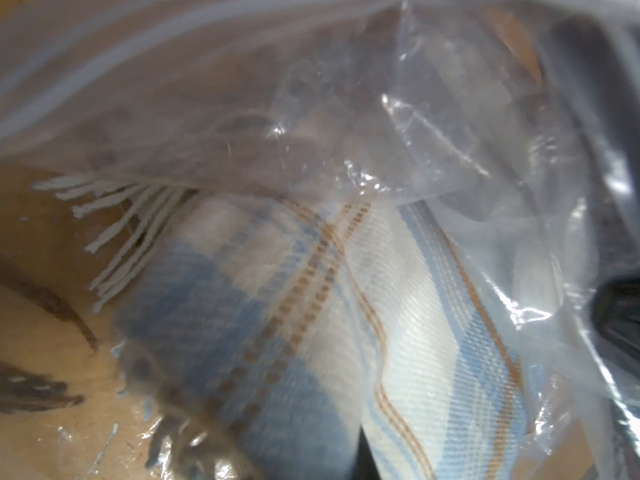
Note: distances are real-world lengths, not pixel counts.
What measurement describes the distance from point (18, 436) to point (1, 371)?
0.031 metres

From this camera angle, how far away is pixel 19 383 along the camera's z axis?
149 mm

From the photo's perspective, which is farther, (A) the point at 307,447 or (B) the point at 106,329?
(B) the point at 106,329

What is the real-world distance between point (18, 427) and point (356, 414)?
0.173m

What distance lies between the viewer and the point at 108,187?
184 mm

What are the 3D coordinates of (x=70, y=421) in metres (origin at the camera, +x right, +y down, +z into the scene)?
(-0.132, 0.090, 0.158)

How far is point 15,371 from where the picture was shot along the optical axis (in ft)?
0.490

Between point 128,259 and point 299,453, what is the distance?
0.158 metres

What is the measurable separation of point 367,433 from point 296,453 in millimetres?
47

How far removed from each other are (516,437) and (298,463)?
156mm

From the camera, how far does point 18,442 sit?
146 millimetres

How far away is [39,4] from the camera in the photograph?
6.95 inches

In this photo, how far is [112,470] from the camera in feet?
0.540

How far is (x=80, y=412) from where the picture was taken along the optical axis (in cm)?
16.1

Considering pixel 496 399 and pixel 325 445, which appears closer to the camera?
pixel 325 445

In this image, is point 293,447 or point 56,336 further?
point 56,336

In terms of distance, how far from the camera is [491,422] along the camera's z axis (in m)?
0.157

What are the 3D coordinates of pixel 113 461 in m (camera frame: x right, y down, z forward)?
(-0.114, 0.115, 0.165)

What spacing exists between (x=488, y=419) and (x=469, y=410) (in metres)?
0.015

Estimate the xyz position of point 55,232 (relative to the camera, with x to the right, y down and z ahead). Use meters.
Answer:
(-0.144, -0.003, 0.166)

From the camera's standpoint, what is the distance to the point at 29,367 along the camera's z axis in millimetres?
152
